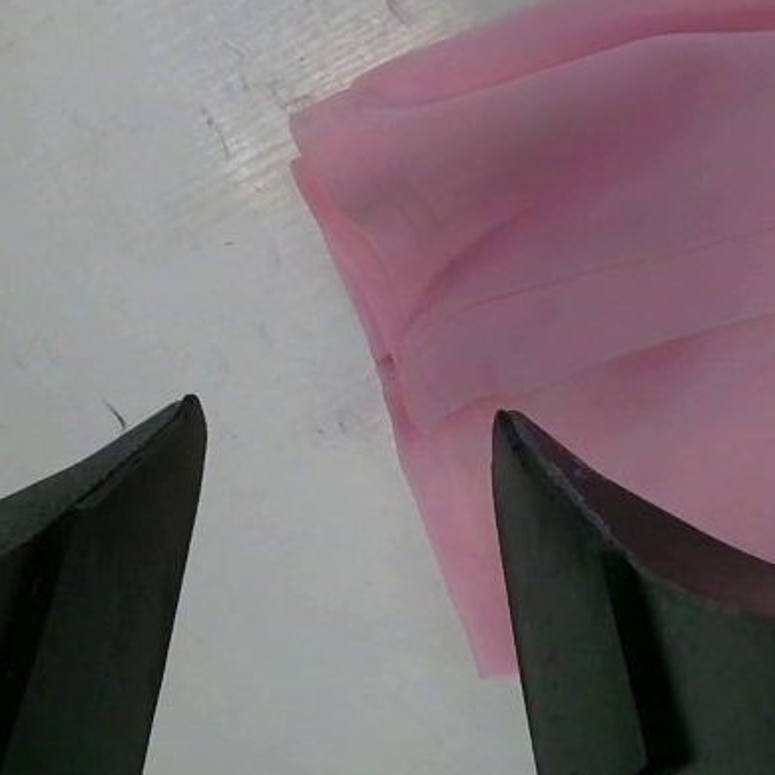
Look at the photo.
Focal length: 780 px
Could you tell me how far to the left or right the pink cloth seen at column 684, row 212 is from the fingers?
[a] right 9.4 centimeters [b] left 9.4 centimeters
a
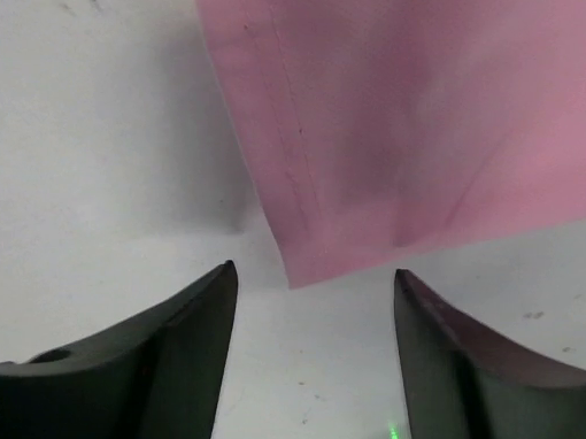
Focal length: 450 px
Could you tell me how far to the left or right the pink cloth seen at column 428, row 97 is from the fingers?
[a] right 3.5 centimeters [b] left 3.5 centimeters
a
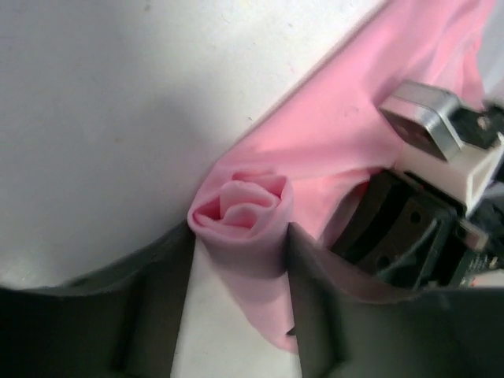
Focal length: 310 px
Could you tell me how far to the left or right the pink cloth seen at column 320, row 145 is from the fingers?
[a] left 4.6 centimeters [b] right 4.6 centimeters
b
